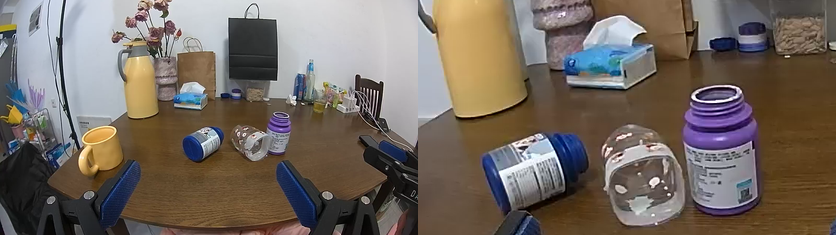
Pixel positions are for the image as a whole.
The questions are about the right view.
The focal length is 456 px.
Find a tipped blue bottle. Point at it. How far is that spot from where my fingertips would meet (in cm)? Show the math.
Where the fingertips would meet: pixel (690, 218), depth ≈ 12.9 cm
Tipped blue bottle: pixel (534, 170), depth ≈ 40.1 cm
Forward = object depth - fingertip depth = 40.1 - 12.9 = 27.2 cm
Right of the fingertips ≈ -14.1 cm
Down from the fingertips ≈ 3.5 cm
Total distance = √(forward² + right² + down²) = √(27.2² + (-14.1)² + 3.5²) = 30.8 cm
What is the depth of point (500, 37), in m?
0.719
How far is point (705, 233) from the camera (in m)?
0.355
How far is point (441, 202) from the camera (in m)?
0.449
